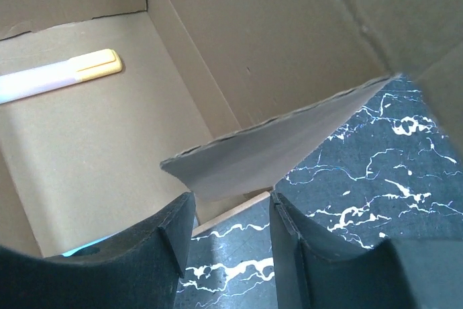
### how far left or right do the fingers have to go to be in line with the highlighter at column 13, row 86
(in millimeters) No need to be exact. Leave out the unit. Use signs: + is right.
-200

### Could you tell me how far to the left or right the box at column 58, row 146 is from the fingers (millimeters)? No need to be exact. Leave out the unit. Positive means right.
-163

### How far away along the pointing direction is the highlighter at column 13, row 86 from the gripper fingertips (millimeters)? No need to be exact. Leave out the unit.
141

